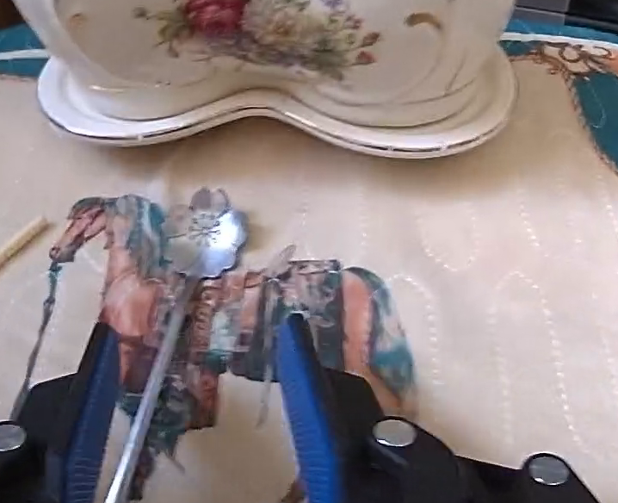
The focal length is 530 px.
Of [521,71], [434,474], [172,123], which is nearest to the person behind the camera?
[434,474]

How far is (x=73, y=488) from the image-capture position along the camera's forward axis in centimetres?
6.9

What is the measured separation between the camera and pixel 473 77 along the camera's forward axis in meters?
0.159

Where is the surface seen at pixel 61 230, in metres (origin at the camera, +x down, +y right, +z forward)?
(-0.006, -0.084, 0.167)

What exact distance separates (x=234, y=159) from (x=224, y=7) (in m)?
0.060

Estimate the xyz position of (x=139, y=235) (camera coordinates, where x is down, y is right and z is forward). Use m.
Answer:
(-0.005, -0.054, 0.165)

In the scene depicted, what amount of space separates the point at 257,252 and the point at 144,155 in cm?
6.3

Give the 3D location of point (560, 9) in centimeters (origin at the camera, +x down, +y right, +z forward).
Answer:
(-21.0, 24.3, 41.3)

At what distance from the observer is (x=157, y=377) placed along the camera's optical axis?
0.136 meters

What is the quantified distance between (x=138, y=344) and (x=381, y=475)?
3.46 inches

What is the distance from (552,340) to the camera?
0.141 m

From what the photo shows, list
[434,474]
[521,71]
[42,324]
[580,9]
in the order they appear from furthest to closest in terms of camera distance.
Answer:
[580,9] → [521,71] → [42,324] → [434,474]

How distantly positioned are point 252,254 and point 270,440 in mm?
58

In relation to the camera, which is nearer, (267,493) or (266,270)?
(267,493)

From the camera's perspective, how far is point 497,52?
18.6 centimetres

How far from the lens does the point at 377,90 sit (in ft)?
0.489

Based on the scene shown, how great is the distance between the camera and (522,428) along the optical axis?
0.415 ft

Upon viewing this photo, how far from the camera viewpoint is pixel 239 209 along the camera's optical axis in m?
0.170

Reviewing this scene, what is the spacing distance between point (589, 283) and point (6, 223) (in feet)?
0.654

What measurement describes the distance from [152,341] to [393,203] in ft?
0.285

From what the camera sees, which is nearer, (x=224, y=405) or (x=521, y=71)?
(x=224, y=405)

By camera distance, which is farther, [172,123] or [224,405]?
[172,123]

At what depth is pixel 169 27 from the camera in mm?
138
